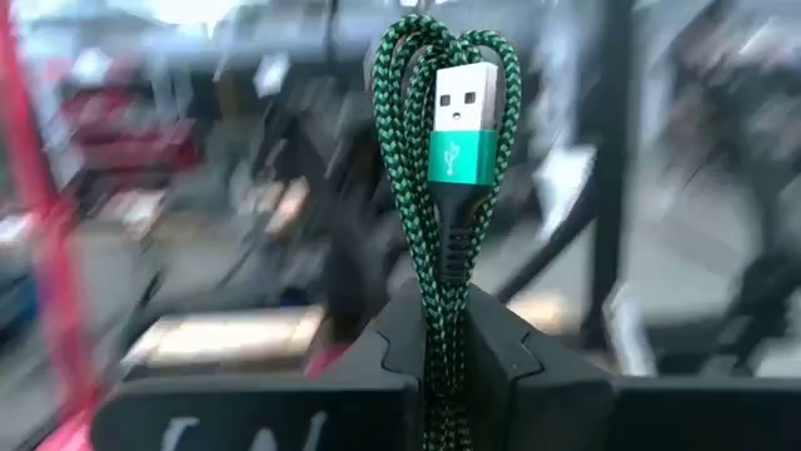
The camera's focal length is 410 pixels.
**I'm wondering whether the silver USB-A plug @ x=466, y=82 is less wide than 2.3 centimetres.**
yes

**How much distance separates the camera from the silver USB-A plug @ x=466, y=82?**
0.083 metres

